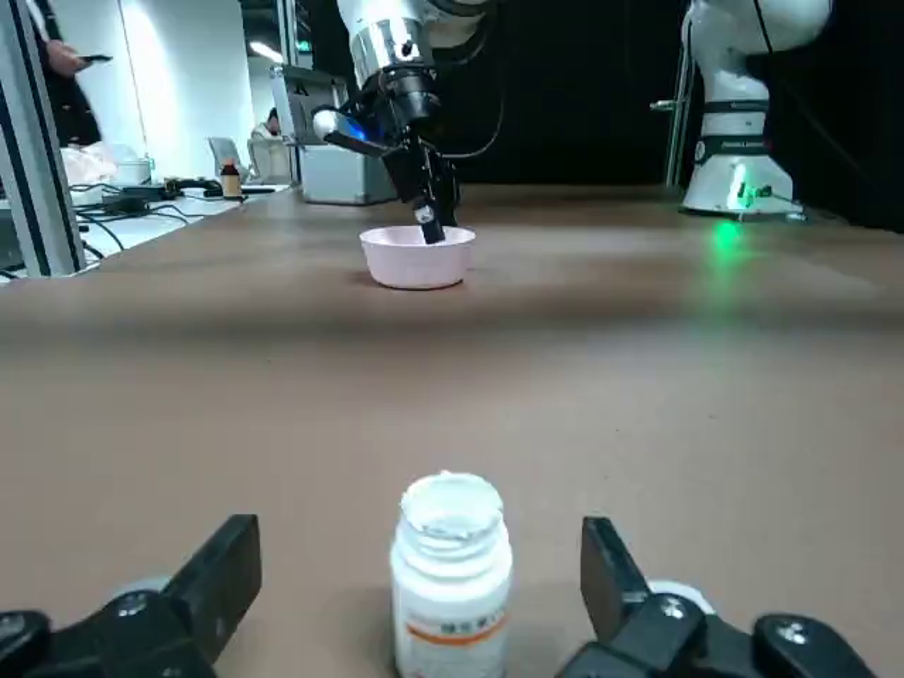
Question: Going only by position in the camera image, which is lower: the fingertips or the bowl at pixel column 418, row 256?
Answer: the fingertips

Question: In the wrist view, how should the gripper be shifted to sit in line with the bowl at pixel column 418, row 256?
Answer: left by 1.3 inches, up by 3.5 inches

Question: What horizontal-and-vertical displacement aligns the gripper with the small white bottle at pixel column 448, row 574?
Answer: right by 0.3 inches, down by 0.2 inches

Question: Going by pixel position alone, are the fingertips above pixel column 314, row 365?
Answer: no

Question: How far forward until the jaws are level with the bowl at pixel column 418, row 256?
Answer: approx. 15.0 inches

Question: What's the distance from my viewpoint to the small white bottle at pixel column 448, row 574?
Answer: approx. 5.5 inches

